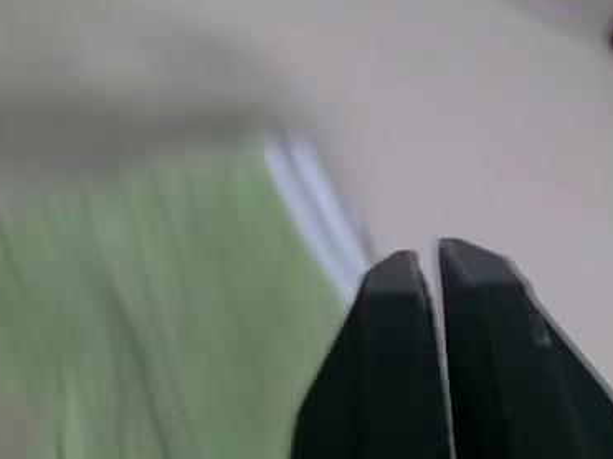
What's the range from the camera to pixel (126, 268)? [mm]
Around 248 mm.

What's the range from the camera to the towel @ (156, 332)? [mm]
Around 223 mm.

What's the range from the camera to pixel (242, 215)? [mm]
Around 272 mm.

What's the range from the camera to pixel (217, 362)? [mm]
Around 214 mm.

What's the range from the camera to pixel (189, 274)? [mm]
Around 246 mm.

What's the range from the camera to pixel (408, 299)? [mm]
Around 74 mm.

